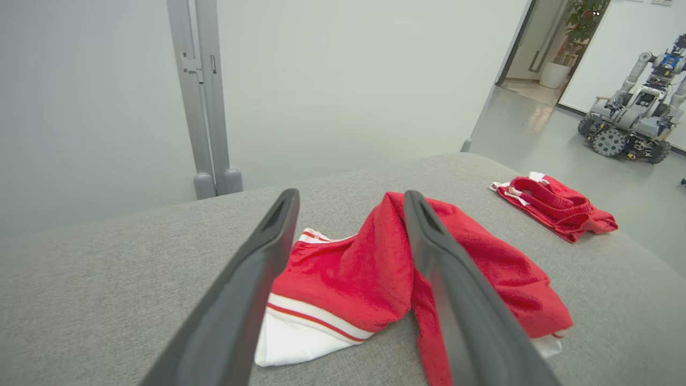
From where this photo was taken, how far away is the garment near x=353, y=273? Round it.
0.24 m.

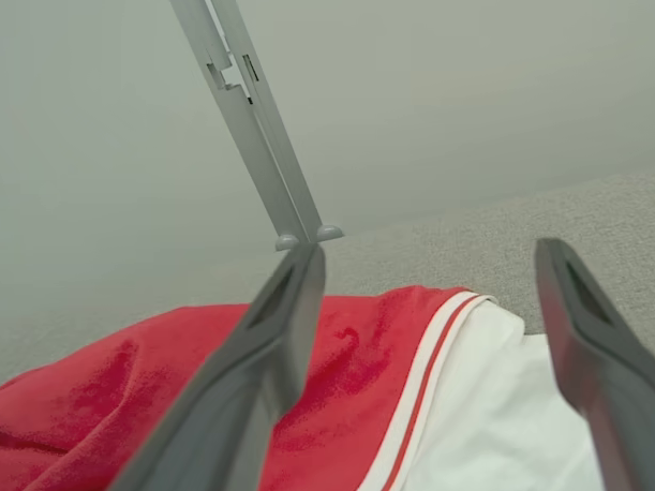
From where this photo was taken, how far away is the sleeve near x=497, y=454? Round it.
0.21 m.

